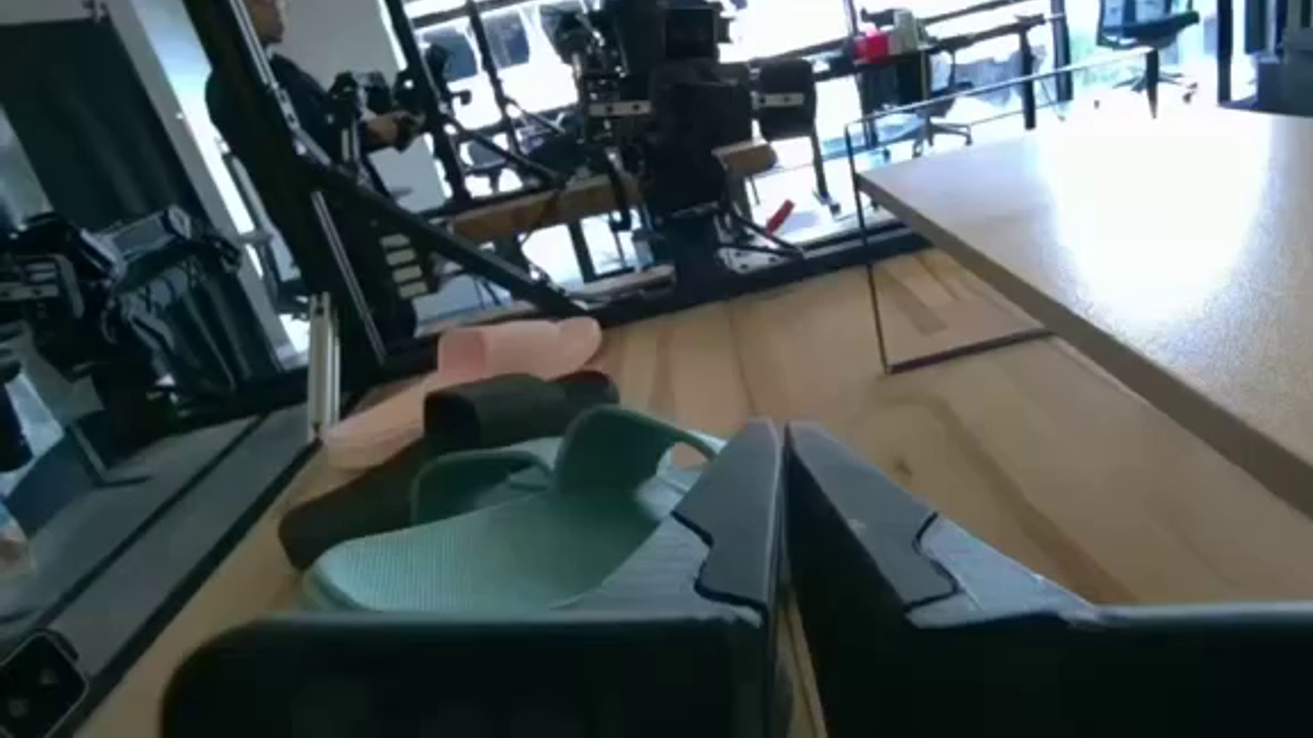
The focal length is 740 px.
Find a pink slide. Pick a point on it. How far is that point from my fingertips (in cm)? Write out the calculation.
Where the fingertips would meet: pixel (798, 456), depth ≈ 10.9 cm
Pink slide: pixel (543, 349), depth ≈ 65.3 cm
Forward = object depth − fingertip depth = 65.3 − 10.9 = 54.4 cm
Right of the fingertips ≈ -17.2 cm
Down from the fingertips ≈ -0.2 cm
Straight-line distance = √(forward² + right² + down²) = √(54.4² + (-17.2)² + (-0.2)²) = 57.1 cm
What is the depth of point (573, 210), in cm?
191.0
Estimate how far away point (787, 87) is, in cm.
62.5
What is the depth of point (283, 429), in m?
0.69
